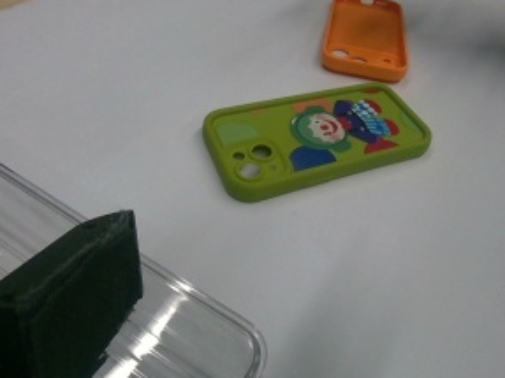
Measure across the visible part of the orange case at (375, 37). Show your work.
Real span ≈ 7.8 cm
Endpoints: (326, 29), (405, 43)
Apparent span = sqrt((405 - 326)^2 + (43 - 29)^2) = 80 px
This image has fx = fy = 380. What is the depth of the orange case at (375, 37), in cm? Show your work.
Depth = focal length * real span / apparent span = 380 * 7.8 / 80 = 37.0 cm
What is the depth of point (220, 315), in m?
0.18
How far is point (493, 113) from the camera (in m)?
0.32
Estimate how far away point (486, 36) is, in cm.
40.9
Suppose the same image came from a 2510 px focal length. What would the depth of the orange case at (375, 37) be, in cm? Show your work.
Depth = focal length * real span / apparent span = 2510 * 7.8 / 80 = 244.7 cm
